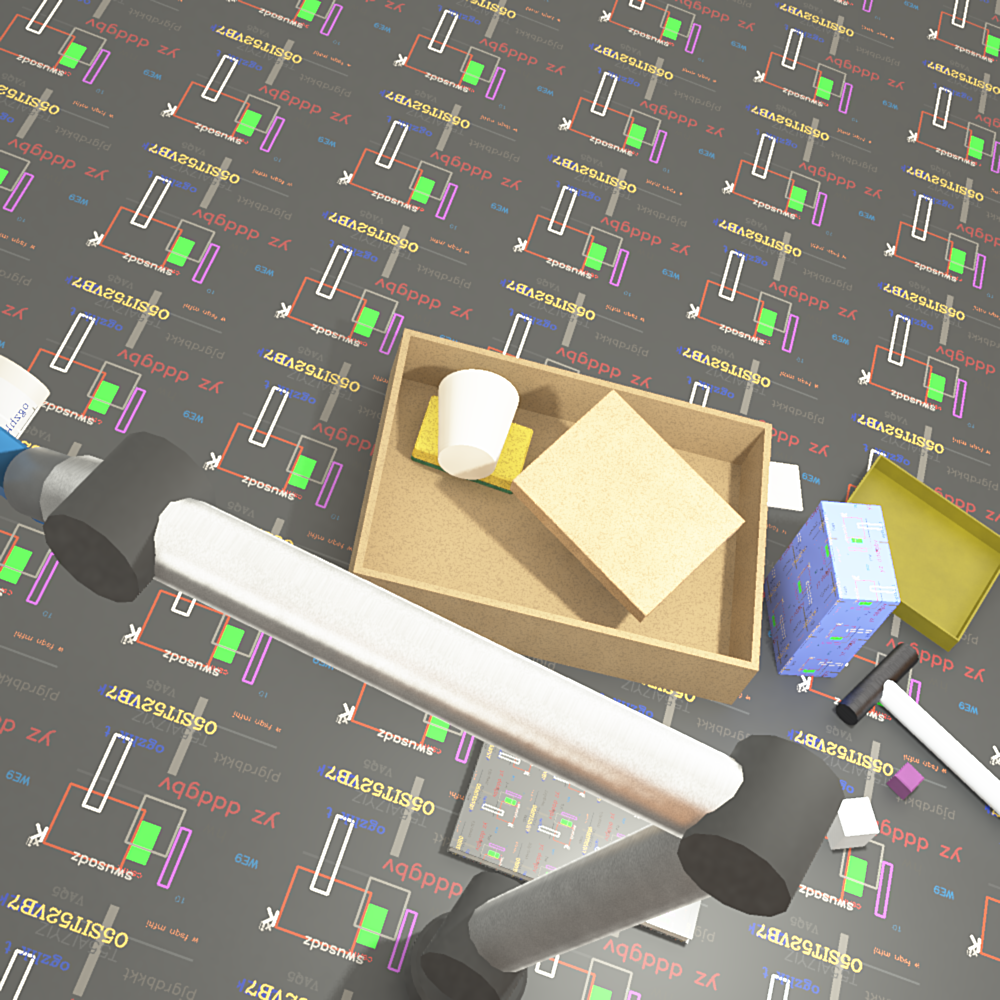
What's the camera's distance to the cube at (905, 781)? Its depth is about 6 ft.
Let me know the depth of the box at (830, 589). Roughly 6 ft.
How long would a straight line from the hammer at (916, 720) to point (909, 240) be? Roughly 2 ft in a straight line.
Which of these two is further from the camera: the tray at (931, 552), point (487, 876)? The tray at (931, 552), it's more distant.
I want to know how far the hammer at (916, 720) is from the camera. Depth: 6 ft.
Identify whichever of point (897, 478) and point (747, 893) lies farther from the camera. It's point (897, 478).
